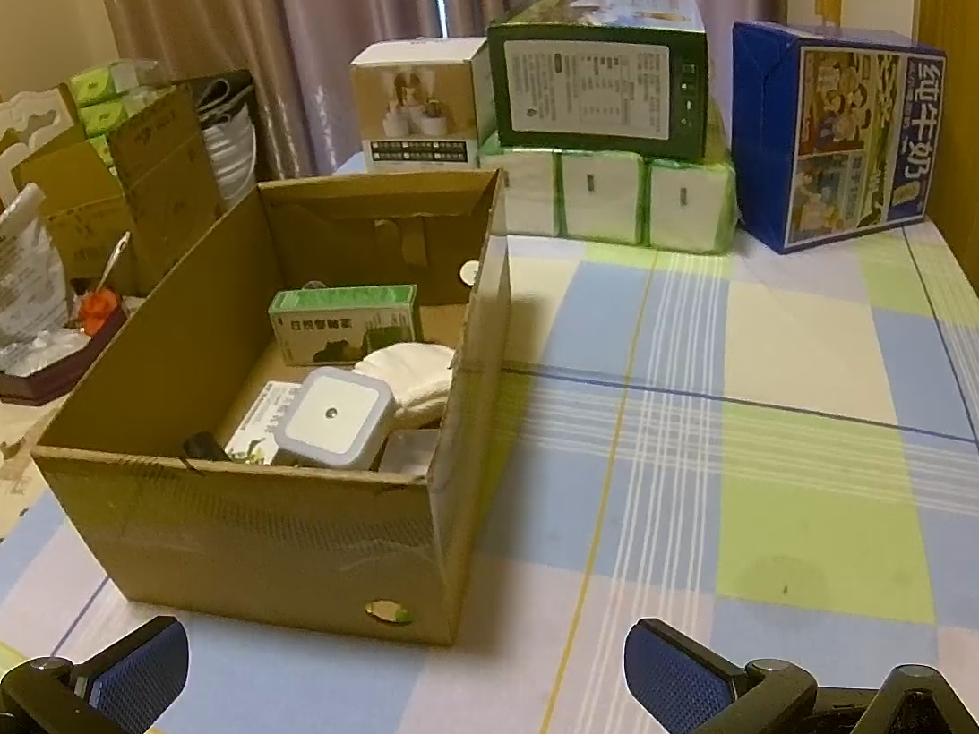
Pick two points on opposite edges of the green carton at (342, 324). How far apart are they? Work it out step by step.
Real size ≈ 11.9 cm
Edges: (272, 328), (419, 320)
Size in pixels = √((419 - 272)² + (328 - 320)²) = 147 px
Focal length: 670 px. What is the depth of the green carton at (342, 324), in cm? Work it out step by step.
Depth = focal length · real size / size in pixels = 670 · 11.9 / 147 = 54.2 cm
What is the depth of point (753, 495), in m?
0.39
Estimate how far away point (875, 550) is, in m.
0.34
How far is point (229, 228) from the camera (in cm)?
50.3
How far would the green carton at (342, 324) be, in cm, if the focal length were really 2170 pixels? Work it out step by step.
Depth = focal length · real size / size in pixels = 2170 · 11.9 / 147 = 175.7 cm
